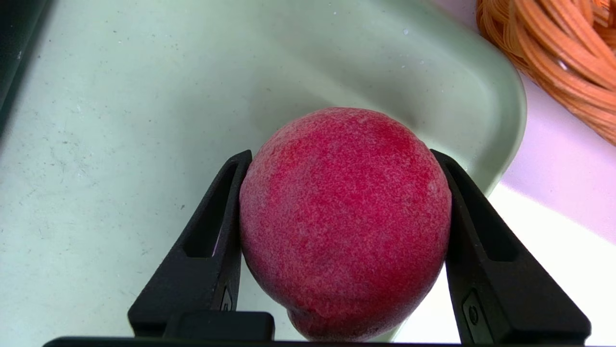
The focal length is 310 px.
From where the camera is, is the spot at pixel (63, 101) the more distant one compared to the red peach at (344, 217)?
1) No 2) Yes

2) Yes

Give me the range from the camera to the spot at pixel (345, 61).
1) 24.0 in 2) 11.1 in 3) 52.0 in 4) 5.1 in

4) 5.1 in

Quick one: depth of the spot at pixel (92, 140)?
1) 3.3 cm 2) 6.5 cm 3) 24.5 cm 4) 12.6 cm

4) 12.6 cm

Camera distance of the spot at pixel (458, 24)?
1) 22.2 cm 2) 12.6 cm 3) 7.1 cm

2) 12.6 cm

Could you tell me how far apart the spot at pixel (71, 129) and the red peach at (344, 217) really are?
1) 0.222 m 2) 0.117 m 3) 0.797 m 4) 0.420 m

2) 0.117 m

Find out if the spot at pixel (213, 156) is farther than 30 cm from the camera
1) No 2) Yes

1) No

